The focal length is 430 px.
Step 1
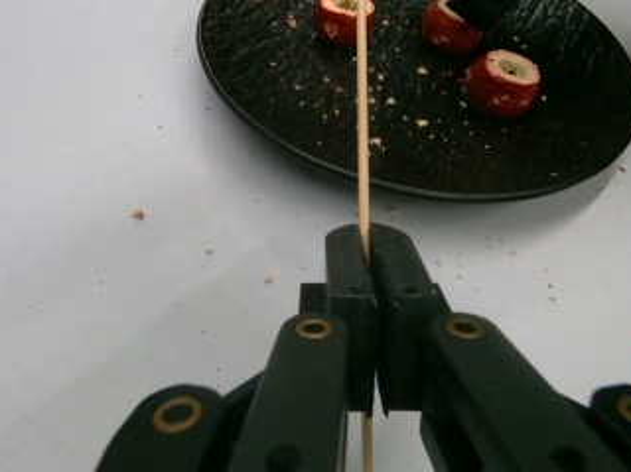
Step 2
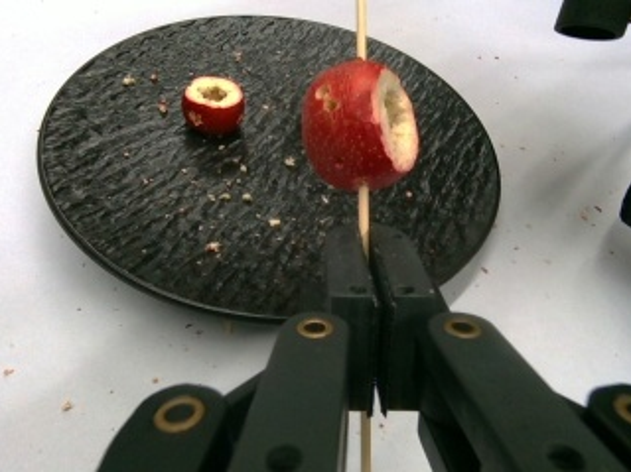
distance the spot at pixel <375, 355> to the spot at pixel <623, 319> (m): 0.165
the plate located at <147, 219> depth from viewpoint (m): 0.167
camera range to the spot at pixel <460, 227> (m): 0.183
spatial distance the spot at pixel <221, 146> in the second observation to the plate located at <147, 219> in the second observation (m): 0.059
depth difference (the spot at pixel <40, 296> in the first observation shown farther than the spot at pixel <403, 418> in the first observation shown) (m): 0.024
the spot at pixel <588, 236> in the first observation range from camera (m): 0.173
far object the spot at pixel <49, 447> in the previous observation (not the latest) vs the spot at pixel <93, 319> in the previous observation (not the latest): spot at pixel <93, 319> in the previous observation (not the latest)
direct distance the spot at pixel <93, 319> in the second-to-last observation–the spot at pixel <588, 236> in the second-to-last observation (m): 0.189
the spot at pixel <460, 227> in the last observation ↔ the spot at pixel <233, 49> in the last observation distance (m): 0.167
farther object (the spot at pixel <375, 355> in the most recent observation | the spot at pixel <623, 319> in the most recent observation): spot at pixel <623, 319> in the most recent observation
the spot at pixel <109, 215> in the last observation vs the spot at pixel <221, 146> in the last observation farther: spot at pixel <221, 146> in the last observation
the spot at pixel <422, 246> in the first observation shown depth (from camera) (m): 0.164
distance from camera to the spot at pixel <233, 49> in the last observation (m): 0.251
